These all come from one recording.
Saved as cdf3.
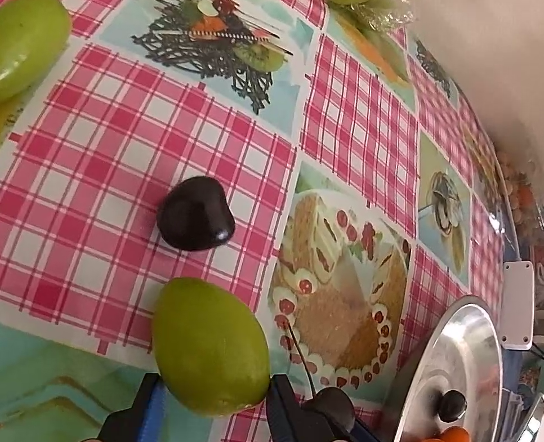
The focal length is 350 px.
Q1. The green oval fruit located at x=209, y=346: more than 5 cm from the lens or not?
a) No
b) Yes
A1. b

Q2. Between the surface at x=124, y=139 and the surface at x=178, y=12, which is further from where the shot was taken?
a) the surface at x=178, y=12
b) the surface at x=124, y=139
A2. a

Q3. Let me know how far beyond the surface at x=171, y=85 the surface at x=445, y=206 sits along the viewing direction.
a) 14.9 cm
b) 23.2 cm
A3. a

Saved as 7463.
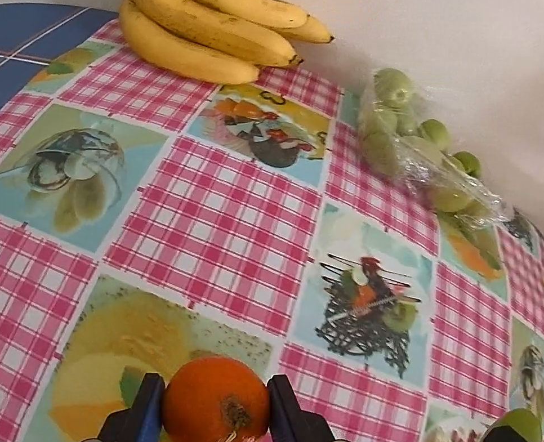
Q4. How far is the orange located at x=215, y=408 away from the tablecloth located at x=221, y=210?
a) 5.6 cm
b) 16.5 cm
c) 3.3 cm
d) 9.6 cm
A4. b

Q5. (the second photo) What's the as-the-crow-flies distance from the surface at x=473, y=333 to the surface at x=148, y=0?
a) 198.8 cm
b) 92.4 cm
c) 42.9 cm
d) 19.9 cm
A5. c

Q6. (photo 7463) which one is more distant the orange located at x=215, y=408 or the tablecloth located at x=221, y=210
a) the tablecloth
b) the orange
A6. a

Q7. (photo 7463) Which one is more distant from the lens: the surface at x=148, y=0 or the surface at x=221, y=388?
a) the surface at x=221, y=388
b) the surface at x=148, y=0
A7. b

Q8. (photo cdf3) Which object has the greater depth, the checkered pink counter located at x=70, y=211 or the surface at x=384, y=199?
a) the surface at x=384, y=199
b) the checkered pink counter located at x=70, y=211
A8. a

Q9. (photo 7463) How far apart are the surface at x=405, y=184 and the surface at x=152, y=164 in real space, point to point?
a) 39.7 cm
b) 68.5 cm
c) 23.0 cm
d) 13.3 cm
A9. c

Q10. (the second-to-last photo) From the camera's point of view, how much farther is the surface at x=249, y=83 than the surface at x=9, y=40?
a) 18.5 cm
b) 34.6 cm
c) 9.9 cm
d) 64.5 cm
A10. c

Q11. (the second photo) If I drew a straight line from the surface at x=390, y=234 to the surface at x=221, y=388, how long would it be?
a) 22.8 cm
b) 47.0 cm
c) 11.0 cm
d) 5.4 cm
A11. a

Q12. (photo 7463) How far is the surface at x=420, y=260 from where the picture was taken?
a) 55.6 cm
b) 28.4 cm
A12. b

